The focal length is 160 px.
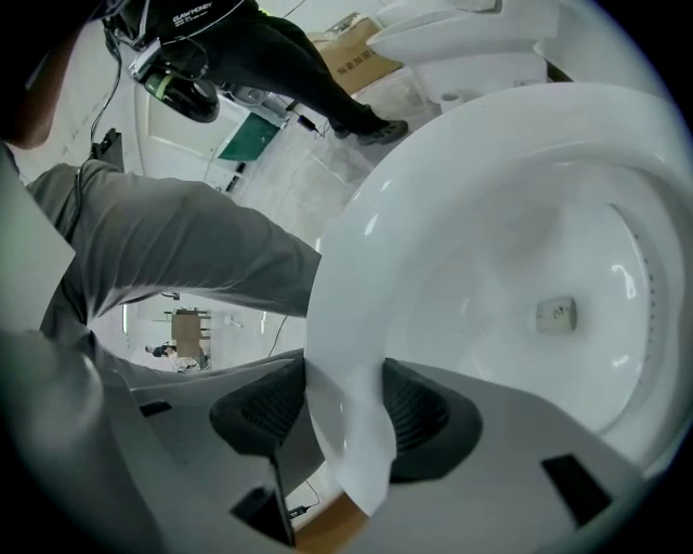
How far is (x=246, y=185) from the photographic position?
6.885ft

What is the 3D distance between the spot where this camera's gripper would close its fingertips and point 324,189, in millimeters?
962

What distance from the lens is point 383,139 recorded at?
0.593 metres

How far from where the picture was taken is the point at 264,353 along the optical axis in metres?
1.081

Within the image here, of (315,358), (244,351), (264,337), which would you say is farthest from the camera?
(244,351)

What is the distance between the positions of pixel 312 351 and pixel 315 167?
121.1 cm

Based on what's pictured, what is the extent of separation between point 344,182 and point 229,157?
2.578 metres

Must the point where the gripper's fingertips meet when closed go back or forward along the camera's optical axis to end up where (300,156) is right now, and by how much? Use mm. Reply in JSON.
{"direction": "forward", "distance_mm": 1046}

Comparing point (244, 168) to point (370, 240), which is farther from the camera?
point (244, 168)

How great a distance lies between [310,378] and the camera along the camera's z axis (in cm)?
8.0

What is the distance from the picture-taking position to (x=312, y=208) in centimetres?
91.5

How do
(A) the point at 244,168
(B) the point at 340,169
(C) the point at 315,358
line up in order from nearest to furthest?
(C) the point at 315,358 → (B) the point at 340,169 → (A) the point at 244,168

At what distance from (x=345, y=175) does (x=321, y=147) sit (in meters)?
0.483

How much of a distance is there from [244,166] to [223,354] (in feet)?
11.308

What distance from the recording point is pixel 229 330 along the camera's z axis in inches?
64.68

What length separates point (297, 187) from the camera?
1072 mm

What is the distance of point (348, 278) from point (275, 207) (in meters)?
1.420

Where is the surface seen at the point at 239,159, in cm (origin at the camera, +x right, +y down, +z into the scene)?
(-169.4, -192.6, 200.6)

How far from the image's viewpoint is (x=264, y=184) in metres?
1.545

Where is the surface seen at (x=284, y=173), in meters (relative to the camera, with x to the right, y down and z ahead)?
(-0.551, -0.954, 1.276)

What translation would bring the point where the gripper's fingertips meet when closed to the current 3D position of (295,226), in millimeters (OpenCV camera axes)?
(-314, -389, 888)

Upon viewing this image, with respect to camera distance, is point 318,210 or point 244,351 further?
point 244,351

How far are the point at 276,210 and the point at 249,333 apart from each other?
42.37 inches

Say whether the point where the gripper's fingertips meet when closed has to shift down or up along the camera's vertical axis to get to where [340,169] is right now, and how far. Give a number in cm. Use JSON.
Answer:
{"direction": "up", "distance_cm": 67.0}

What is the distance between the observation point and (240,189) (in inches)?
89.40

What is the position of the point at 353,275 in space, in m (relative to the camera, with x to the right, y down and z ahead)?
(0.005, -0.002, 0.094)
